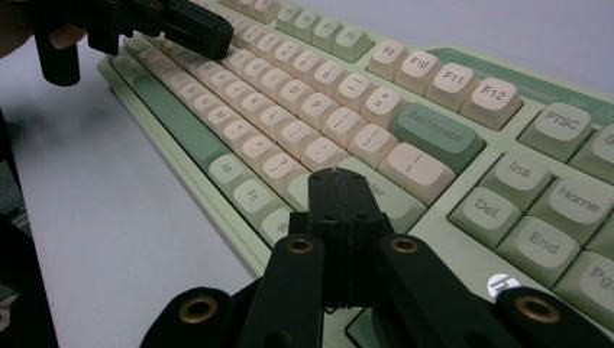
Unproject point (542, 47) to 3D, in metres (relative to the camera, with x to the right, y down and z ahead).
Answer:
(0.145, -0.077, 0.191)

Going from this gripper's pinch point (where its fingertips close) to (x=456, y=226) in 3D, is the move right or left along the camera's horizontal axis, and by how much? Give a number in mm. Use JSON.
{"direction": "right", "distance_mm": 47}

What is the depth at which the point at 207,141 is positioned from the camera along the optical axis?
0.172 metres

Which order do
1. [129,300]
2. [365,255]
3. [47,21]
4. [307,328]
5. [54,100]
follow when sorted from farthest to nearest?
[54,100]
[47,21]
[129,300]
[365,255]
[307,328]

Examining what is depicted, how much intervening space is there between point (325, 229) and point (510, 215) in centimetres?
7.5

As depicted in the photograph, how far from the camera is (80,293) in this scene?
0.168m

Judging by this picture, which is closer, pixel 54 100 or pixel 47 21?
pixel 47 21

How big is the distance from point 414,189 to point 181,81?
0.541 feet

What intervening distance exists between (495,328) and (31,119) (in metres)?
0.373

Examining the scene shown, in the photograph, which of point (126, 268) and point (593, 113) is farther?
point (126, 268)

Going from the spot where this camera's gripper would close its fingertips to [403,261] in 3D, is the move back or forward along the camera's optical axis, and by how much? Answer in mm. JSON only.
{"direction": "back", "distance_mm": 51}

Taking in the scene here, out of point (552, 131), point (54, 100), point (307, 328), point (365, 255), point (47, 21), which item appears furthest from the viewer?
point (54, 100)

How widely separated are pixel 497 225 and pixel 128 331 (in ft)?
0.549

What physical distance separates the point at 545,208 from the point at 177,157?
0.171 m

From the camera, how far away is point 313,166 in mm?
145

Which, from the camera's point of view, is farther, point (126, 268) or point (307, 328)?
point (126, 268)

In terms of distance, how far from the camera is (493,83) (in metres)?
0.133

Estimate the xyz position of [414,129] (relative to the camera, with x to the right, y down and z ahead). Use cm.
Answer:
(4.7, -1.9, 13.6)

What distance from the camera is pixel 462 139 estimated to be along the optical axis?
0.126 m

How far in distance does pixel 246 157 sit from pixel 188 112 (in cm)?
6.3

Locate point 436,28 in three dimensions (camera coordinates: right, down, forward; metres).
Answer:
(0.094, -0.105, 0.225)

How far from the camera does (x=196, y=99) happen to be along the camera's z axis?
0.197 metres

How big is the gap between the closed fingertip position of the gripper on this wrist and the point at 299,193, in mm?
27

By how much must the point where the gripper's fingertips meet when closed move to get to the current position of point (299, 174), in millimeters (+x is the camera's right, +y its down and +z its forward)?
(-12, -6, 31)

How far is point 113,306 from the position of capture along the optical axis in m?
0.159

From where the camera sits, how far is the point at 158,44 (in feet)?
0.822

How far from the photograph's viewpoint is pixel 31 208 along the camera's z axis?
0.216m
